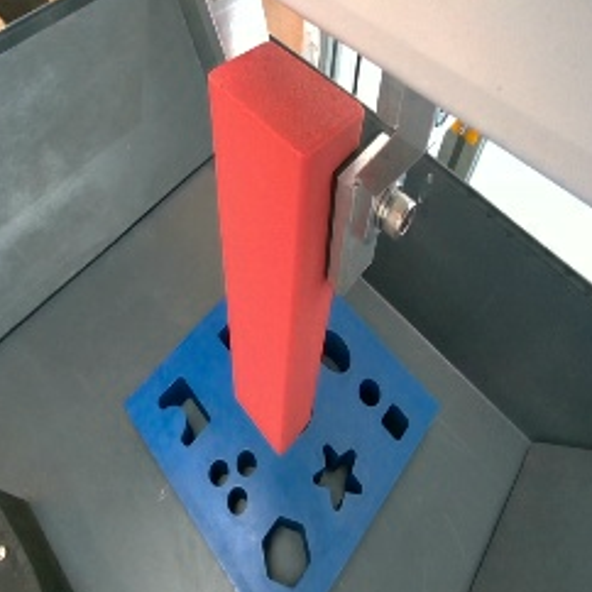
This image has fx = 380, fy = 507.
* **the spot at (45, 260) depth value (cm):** 47
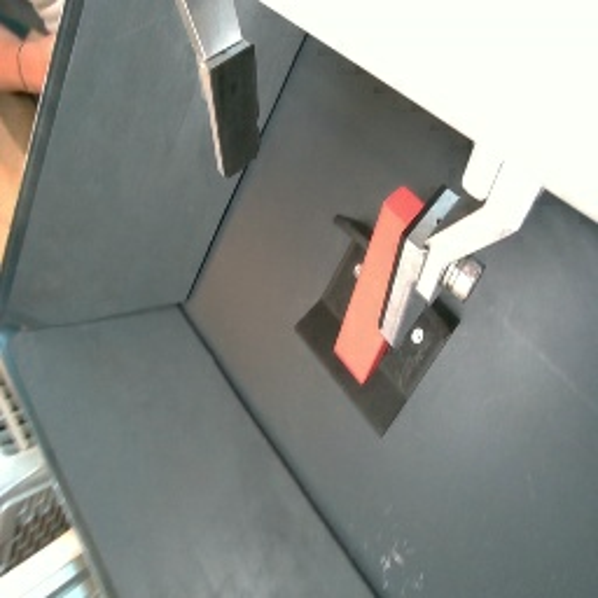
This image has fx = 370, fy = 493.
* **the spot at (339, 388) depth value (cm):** 40
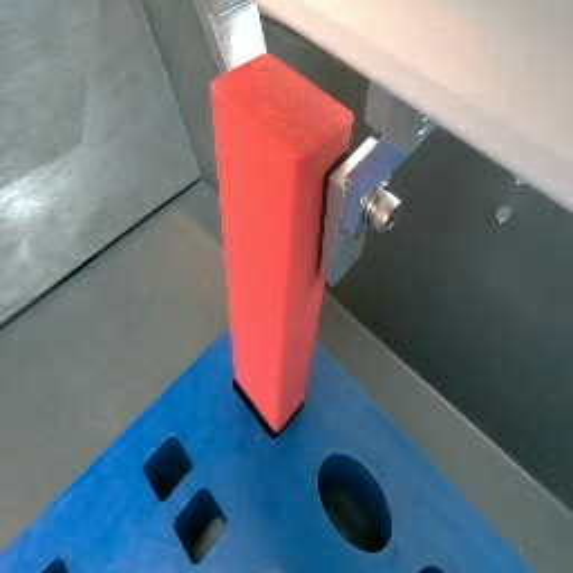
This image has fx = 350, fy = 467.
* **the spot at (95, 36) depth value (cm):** 37
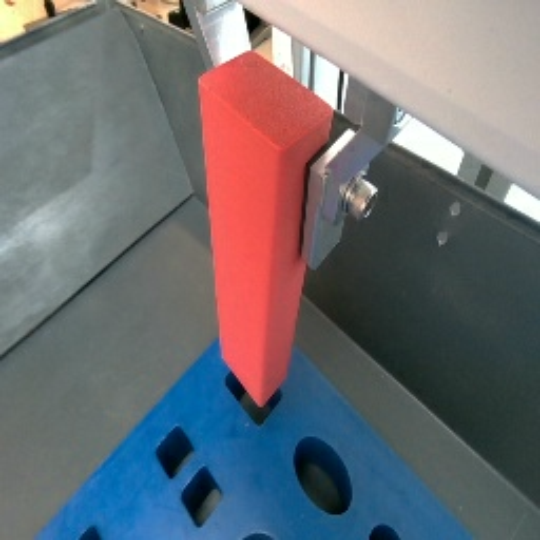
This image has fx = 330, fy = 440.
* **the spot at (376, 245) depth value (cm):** 29
